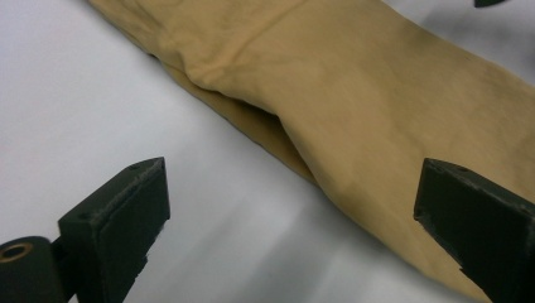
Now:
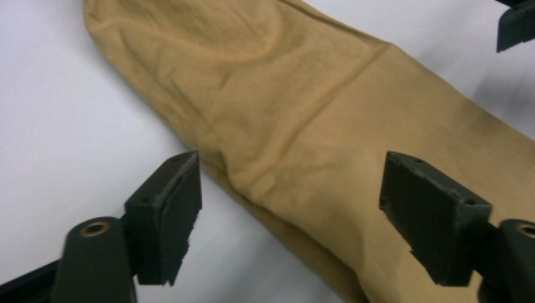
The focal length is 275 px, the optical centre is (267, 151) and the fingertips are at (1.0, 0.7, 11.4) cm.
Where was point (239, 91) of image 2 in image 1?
[194, 7]
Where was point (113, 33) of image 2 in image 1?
out of view
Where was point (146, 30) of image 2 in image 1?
out of view
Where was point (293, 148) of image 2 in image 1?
[243, 54]
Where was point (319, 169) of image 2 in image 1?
[266, 69]
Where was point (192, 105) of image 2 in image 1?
[154, 19]
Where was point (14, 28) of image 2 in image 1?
out of view
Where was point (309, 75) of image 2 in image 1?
[260, 0]
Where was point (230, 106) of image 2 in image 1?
[186, 18]
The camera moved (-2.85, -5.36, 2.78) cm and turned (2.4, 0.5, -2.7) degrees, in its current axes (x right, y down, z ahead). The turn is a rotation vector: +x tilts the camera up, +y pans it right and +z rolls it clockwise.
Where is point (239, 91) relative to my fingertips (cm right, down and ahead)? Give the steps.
Same point in image 1: (194, 7)
Lens distortion: small
Corrected for the turn = (194, 7) rotated by (-2.4, -0.5, 2.7) degrees = (199, 18)
Shift in y = 18 - 91 = -73 px
Pixels from centre = 18 - 151 = -133 px
Depth = (focal length * move down - pixels from centre * move ahead) / shift = (275 * (-5.36) - (-133) * 2.78) / (-73) = (-1474 - (-369.74)) / (-73) = -1104.26 / (-73) = 15.1 cm
Right of the camera = (x - centre x) * depth / focal length = (239 - 267) * 15.1 / 275 = -1.5 cm
Down from the camera = (y - centre y) * depth / focal length = (91 - 151) * 15.1 / 275 = -3.3 cm
From the fingertips = (right, down, depth) - fingertips = (-1.5, -3.3, 15.1) - (1.0, 0.7, 11.4) = (-2.5, -4.0, 3.7) cm
Would closing now pinch that exact spot? no
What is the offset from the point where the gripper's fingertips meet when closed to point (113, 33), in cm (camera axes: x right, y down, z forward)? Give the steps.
Same point in image 1: out of view, so can't triangulate
Depth by eye ~ 16.9 cm
Right of the camera = (x - centre x) * depth / focal length = (113 - 267) * 16.9 / 275 = -9.5 cm
Down from the camera = (y - centre y) * depth / focal length = (33 - 151) * 16.9 / 275 = -7.3 cm
From the fingertips = (right, down, depth) - fingertips = (-9.5, -7.3, 16.9) - (1.0, 0.7, 11.4) = (-10.5, -8.0, 5.5) cm
Would closing now pinch that exact spot? no
